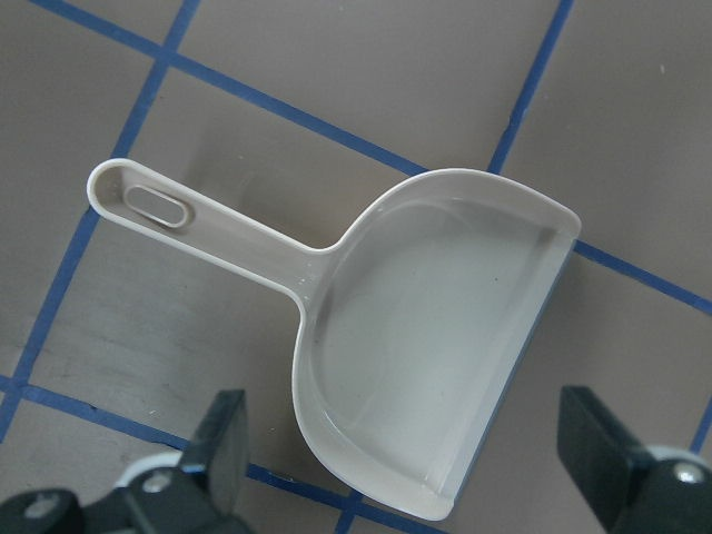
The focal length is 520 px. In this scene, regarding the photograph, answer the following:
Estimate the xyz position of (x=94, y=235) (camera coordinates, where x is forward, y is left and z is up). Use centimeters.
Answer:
(34.0, 17.8, 2.0)

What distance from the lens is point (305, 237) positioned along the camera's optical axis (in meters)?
0.360

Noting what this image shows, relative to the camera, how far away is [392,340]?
0.368 m

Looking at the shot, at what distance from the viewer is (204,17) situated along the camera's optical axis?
346 millimetres

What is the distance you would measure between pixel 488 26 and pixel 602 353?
0.836ft

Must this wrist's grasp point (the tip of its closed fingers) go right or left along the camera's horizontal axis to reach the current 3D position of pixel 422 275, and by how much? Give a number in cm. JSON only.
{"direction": "right", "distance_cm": 2.9}

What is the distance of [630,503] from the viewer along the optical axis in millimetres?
79

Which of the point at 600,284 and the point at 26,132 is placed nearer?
the point at 26,132

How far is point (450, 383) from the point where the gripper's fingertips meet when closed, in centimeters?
22.6

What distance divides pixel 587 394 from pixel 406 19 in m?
0.309

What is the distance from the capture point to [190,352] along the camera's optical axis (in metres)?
0.351

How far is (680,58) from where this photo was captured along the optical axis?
0.393m

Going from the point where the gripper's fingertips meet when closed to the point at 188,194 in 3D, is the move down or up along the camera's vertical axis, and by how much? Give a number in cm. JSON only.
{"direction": "up", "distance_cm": 7.7}

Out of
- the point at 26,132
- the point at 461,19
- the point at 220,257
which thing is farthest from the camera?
the point at 461,19

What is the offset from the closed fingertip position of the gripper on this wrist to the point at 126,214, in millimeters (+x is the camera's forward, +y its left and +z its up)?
(106, 133, 65)

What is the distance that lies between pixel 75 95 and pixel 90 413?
0.685 feet

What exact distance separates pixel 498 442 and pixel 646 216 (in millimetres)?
203

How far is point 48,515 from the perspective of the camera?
8.7 centimetres

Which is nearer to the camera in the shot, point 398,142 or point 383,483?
point 383,483

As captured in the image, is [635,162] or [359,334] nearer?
[359,334]

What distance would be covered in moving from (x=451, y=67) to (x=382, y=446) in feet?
0.896

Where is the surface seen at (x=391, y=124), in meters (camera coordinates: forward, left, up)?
(0.365, -0.018, 0.099)

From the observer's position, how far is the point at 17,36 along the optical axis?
331 mm

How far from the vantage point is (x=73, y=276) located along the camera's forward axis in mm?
339

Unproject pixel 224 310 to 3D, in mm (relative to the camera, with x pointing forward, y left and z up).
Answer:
(353, 95, -31)

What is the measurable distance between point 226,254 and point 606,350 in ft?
0.939

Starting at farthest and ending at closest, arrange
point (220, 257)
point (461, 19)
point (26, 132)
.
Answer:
1. point (461, 19)
2. point (26, 132)
3. point (220, 257)
